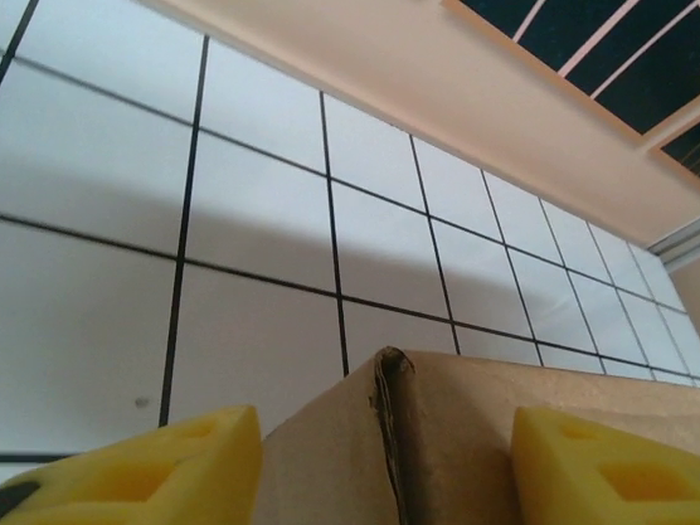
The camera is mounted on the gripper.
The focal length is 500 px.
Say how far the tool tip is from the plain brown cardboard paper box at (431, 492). 17 mm.
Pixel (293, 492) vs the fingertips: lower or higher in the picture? Lower.
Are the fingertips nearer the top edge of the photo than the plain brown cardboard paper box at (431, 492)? Yes.
